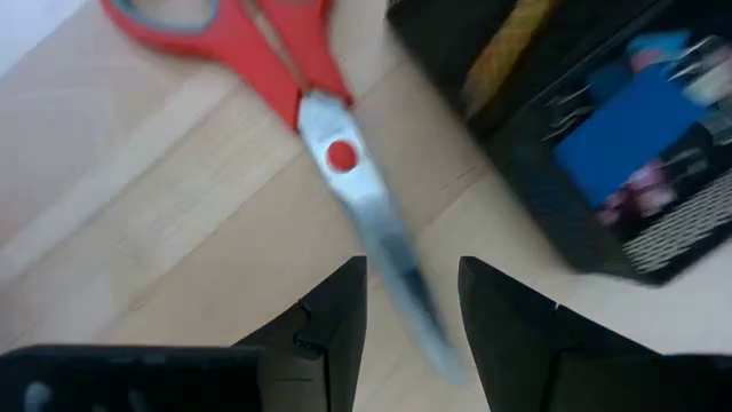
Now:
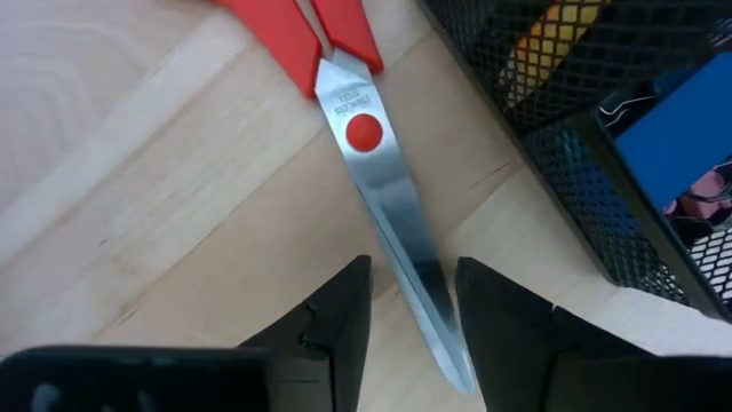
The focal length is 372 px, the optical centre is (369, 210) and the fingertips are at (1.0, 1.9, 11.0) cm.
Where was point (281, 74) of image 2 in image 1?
[267, 110]
